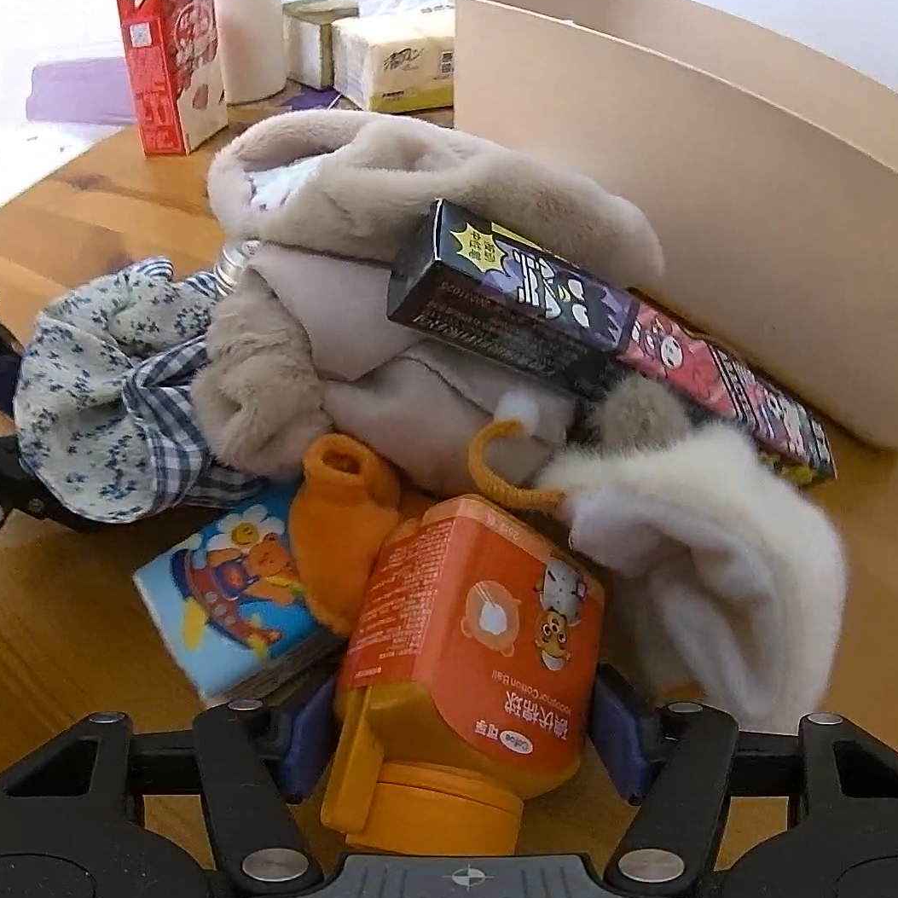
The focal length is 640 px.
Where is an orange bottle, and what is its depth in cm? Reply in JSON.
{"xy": [473, 647], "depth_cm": 11.0}
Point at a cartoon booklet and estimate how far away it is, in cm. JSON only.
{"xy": [223, 597], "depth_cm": 16.5}
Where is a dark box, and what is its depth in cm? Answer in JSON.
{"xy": [469, 281], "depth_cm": 13.0}
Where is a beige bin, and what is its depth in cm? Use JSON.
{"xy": [834, 231], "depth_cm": 17.6}
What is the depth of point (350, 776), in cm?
10.2
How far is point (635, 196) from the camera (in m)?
0.227
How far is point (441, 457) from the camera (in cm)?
16.6
